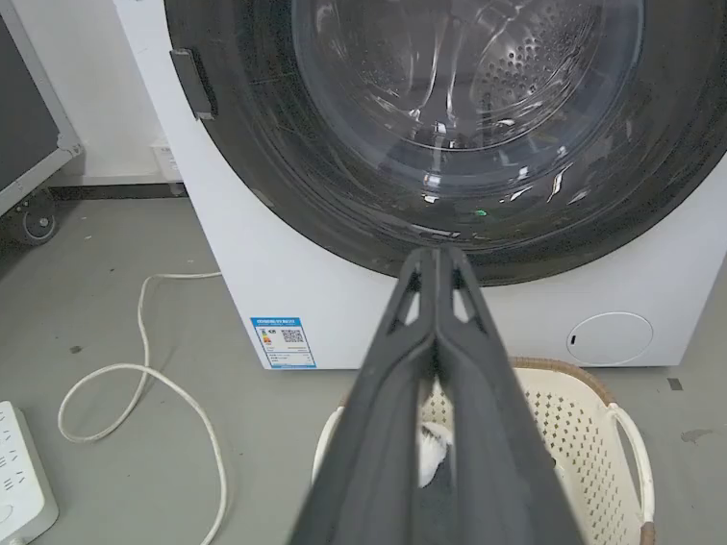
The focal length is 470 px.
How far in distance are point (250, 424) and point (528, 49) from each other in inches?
23.94

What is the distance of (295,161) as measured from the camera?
1.543 ft

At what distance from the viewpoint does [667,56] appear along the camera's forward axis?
33.0 centimetres

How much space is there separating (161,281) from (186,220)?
219 millimetres

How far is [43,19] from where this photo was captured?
1043mm

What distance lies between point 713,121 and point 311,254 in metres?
0.437

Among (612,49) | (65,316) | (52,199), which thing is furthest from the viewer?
(52,199)

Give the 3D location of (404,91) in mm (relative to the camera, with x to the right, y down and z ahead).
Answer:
(39, -182, 462)

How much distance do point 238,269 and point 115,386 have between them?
364 millimetres

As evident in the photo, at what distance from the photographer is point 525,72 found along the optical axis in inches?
16.57

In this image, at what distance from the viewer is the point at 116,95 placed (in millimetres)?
1133

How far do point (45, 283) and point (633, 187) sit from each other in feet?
3.750

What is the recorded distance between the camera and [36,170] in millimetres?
1124

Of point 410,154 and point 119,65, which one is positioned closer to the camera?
point 410,154

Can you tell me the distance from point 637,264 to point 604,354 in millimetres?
167

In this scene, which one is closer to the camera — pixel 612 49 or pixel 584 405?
pixel 612 49

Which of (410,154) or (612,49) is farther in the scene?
(410,154)

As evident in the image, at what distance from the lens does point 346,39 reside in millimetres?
433

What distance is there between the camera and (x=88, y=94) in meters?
1.143

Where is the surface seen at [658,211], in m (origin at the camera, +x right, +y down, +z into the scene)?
(0.279, -0.056, 0.405)

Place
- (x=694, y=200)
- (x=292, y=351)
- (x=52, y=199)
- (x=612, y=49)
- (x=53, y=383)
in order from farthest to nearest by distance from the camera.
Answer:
(x=52, y=199) → (x=53, y=383) → (x=292, y=351) → (x=694, y=200) → (x=612, y=49)

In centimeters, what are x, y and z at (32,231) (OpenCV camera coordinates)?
(-74.6, -9.7, 118.6)

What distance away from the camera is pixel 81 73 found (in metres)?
1.111
